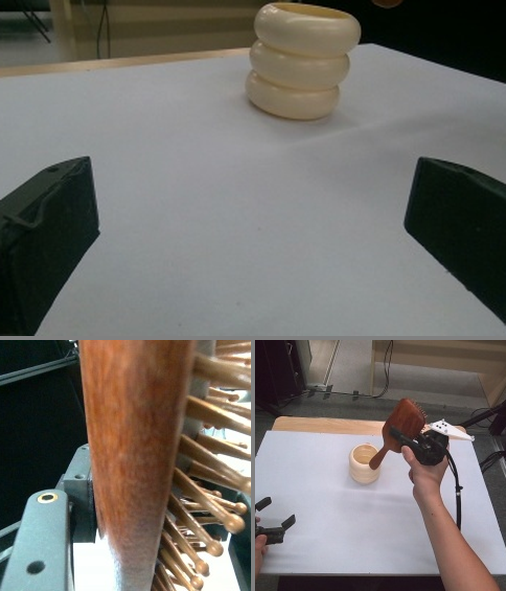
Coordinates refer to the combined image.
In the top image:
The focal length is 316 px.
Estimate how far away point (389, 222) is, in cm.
21.5
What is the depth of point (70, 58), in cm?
153.7
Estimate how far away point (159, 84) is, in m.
0.378
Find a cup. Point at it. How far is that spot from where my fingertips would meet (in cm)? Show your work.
Where the fingertips would meet: pixel (245, 168), depth ≈ 11.2 cm
Cup: pixel (302, 59), depth ≈ 29.4 cm
Forward = object depth − fingertip depth = 29.4 − 11.2 = 18.2 cm
Right of the fingertips ≈ 6.9 cm
Down from the fingertips ≈ -9.8 cm
Distance = √(forward² + right² + down²) = √(18.2² + 6.9² + (-9.8)²) = 21.8 cm
